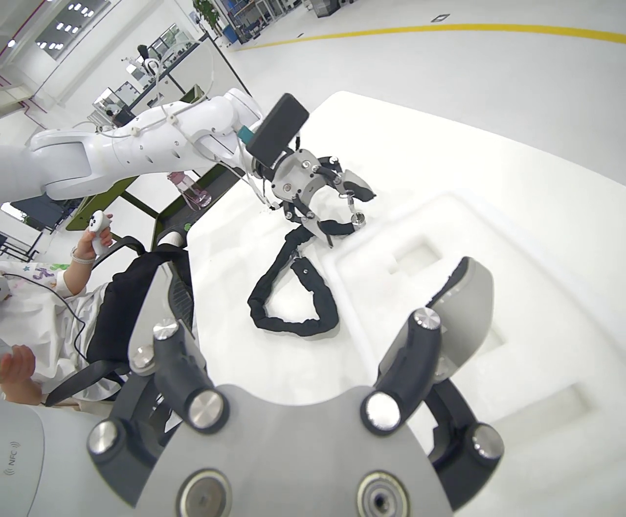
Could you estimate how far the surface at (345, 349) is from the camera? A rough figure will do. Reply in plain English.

In camera coordinates, the surface at (345, 349) has a depth of 297 mm.

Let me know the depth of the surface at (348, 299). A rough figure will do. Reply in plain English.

The surface at (348, 299) appears at a camera distance of 288 mm.

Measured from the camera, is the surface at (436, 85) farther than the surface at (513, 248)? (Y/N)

Y.

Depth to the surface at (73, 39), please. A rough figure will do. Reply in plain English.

From the lens, the surface at (73, 39) is about 3790 mm away.

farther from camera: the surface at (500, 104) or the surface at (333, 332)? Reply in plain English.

Between the surface at (500, 104) and the surface at (333, 332), the more distant from the lens is the surface at (500, 104).

